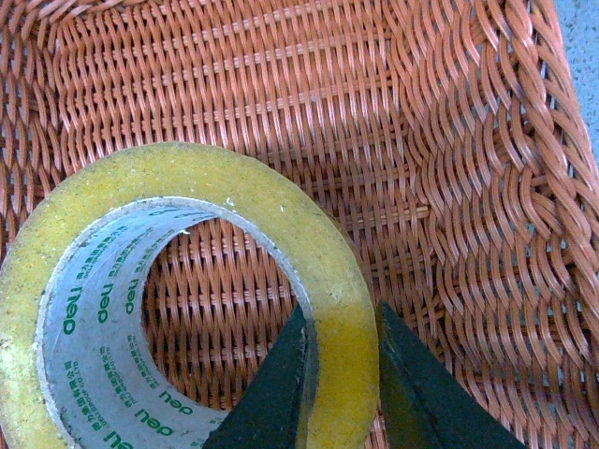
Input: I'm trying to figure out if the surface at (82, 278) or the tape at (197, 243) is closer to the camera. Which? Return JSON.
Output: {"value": "surface at (82, 278)"}
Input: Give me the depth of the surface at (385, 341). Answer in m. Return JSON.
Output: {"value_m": 0.086}
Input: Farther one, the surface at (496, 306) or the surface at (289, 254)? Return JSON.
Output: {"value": "surface at (496, 306)"}
